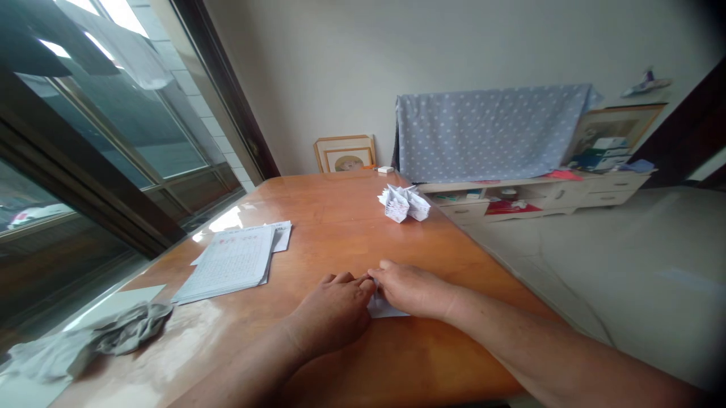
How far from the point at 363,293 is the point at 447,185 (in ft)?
4.930

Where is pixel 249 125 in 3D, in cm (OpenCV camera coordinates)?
(-72.5, -70.0, 113.7)

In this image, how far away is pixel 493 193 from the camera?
1.860 metres

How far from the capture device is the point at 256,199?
0.847m

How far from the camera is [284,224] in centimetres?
56.1

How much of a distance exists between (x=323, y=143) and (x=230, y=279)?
4.725 feet

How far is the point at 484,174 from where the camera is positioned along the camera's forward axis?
155.0 centimetres

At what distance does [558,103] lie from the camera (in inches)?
47.74

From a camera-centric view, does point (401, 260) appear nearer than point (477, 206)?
Yes

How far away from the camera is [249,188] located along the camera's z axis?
139.4cm

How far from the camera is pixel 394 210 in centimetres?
51.7

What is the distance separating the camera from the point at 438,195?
1.596m

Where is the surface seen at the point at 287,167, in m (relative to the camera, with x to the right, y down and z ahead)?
(-0.650, -0.466, 1.514)

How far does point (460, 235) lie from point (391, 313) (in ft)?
1.001

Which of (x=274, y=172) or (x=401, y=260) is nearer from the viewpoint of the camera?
(x=401, y=260)

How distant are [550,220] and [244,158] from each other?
274.3cm

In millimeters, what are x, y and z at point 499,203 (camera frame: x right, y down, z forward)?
(1482, -80, 1987)

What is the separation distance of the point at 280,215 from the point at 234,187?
3.556 m

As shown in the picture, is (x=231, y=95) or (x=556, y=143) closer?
(x=231, y=95)

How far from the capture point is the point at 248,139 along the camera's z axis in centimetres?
116.5

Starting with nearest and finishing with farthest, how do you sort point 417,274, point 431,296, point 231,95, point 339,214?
point 431,296, point 417,274, point 339,214, point 231,95

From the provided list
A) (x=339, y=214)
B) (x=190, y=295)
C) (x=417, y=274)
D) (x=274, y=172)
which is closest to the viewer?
(x=417, y=274)

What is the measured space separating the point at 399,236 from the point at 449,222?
16.6 centimetres
